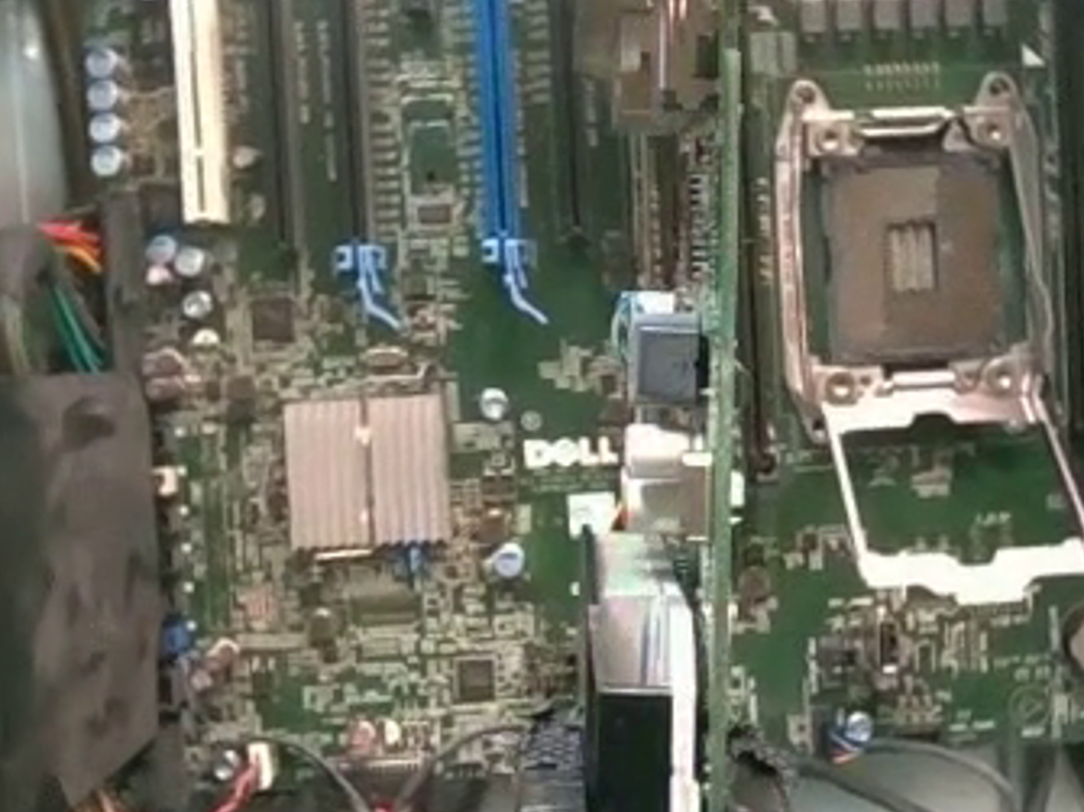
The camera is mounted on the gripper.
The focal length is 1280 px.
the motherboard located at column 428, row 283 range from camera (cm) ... 36.1
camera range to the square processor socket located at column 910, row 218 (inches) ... 14.2
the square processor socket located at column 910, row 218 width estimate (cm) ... 5.2
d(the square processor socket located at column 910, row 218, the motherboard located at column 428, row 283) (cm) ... 13.8
